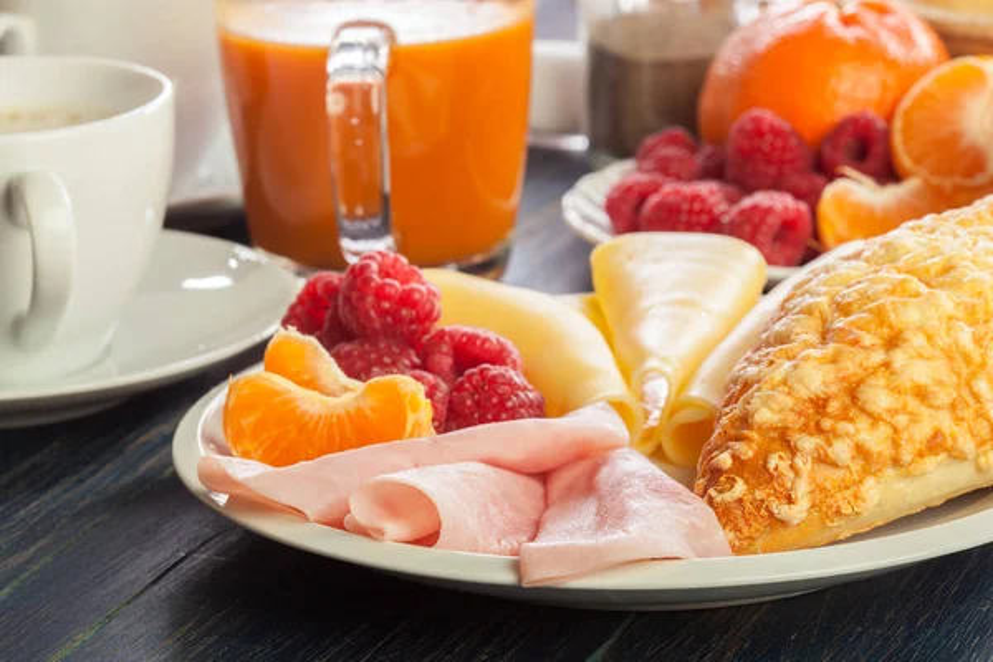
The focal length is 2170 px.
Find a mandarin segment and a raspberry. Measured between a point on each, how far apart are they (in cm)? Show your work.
Mandarin segment: pixel (320, 417), depth ≈ 46.6 cm
Raspberry: pixel (467, 351), depth ≈ 50.8 cm
Offset in the image plane ≈ 3.4 cm
Depth offset = 50.8 − 46.6 = 4.2 cm
Total distance = √(offset in the image plane² + depth offset²) = √(3.4² + 4.2²) = 5.4 cm
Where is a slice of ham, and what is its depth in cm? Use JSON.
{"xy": [393, 457], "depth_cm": 44.8}
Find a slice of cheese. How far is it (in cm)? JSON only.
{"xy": [671, 310], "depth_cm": 54.1}
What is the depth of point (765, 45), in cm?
69.1
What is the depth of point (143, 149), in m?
0.541
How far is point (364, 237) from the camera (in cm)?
61.0
